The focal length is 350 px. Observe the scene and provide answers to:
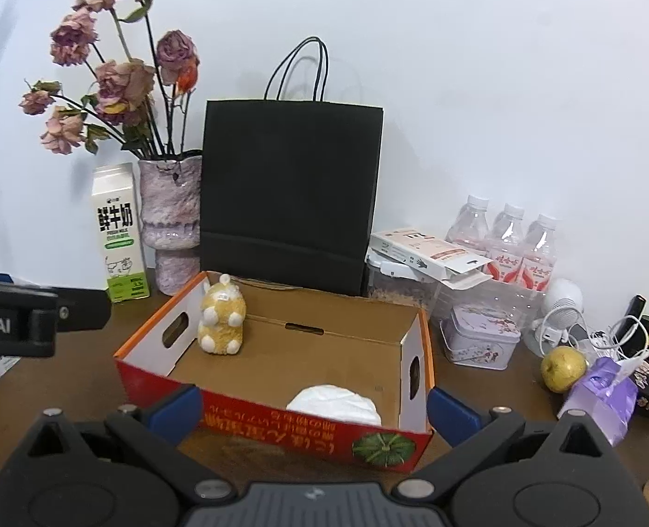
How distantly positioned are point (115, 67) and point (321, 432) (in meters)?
0.483

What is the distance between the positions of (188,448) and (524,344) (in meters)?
0.549

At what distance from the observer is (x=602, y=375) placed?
33.3 cm

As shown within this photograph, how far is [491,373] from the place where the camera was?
452 mm

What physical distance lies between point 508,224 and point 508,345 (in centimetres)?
18.8

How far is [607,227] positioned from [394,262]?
0.414 metres

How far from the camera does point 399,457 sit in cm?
28.0

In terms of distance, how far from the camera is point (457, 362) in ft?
1.522

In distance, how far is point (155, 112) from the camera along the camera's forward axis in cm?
52.2

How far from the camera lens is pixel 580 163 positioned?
438 millimetres

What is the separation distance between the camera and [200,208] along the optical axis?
49.4 cm

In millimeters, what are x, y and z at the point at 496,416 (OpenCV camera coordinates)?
(50, 43, 83)

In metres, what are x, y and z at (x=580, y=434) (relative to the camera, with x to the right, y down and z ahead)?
(0.070, 0.043, 0.065)

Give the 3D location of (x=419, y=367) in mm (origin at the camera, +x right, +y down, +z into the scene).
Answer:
(112, 119, 377)

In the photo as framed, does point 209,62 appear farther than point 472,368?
Yes

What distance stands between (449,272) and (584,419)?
0.359 m

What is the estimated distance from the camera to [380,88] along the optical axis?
1.575 feet

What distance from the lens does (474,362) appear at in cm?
45.9

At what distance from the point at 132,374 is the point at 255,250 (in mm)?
254

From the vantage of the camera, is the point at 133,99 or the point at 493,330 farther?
the point at 493,330

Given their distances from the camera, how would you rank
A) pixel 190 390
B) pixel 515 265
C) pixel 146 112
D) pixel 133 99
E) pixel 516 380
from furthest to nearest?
pixel 515 265 > pixel 516 380 > pixel 146 112 > pixel 133 99 > pixel 190 390

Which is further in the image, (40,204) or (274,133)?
(40,204)

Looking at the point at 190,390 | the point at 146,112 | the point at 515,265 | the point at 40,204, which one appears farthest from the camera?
the point at 40,204
